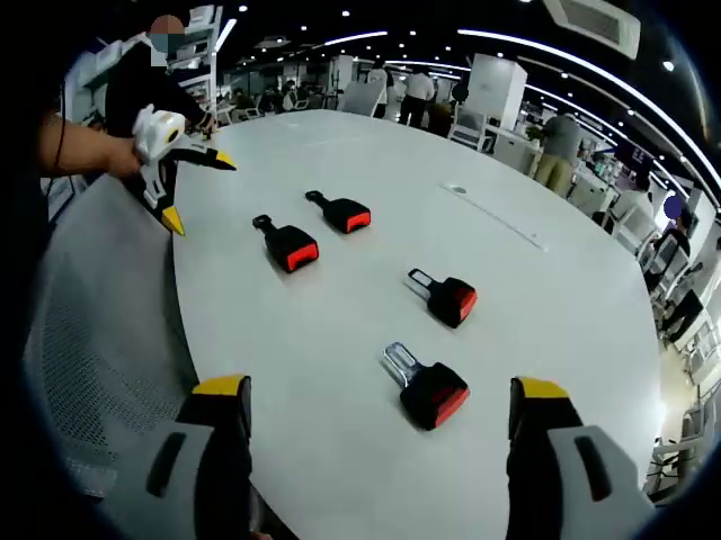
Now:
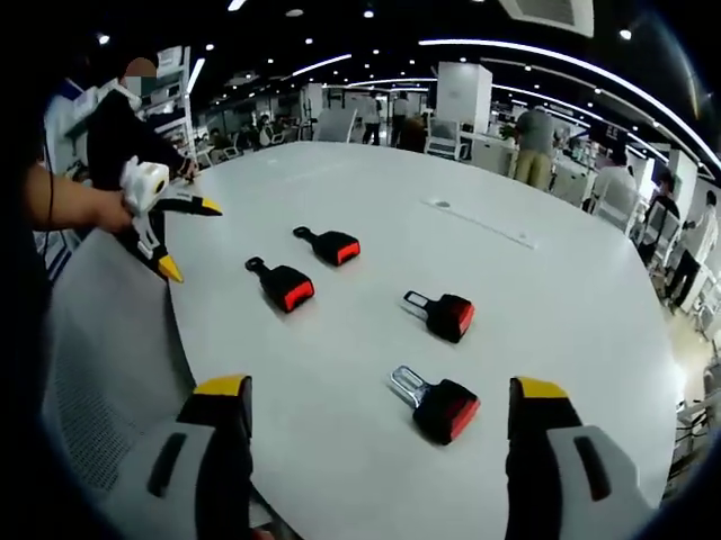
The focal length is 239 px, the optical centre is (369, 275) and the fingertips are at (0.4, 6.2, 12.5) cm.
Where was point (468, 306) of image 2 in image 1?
[471, 293]
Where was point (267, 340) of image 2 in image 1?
[265, 300]
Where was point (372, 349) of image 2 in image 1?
[369, 321]
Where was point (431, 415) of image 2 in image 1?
[420, 398]
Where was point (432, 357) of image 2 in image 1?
[428, 338]
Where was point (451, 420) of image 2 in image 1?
[438, 405]
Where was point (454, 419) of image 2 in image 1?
[442, 405]
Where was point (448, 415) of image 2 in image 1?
[437, 400]
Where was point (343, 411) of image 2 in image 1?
[331, 382]
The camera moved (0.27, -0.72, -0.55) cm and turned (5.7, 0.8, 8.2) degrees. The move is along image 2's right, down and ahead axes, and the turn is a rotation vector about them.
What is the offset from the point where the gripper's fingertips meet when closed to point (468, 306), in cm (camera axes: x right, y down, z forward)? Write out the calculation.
Match in image 1: (471, 293)
Lens distortion: small
Corrected for the turn = (471, 293) rotated by (-5.7, -0.8, -8.2) degrees = (471, 302)
Shift in y = 302 - 306 = -4 px, too small to triangulate
Estimated depth: about 25.6 cm
Right of the camera: about 11.3 cm
Down from the camera: about 3.6 cm
Offset = (right, down, depth) - fingertips = (11.3, 3.6, 25.6) - (0.4, 6.2, 12.5) = (10.9, -2.6, 13.1) cm
Would closing now pinch that exact spot? no
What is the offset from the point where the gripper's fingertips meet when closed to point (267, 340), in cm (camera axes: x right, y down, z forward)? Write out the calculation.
Match in image 1: (265, 300)
Lens distortion: small
Corrected for the turn = (265, 300) rotated by (-5.7, -0.8, -8.2) degrees = (265, 340)
Shift in x = 265 - 267 = -2 px, too small to triangulate
Estimated depth: about 25.6 cm
Right of the camera: about -12.0 cm
Down from the camera: about 7.7 cm
Offset = (right, down, depth) - fingertips = (-12.0, 7.7, 25.6) - (0.4, 6.2, 12.5) = (-12.4, 1.5, 13.1) cm
Would closing now pinch that exact spot? no
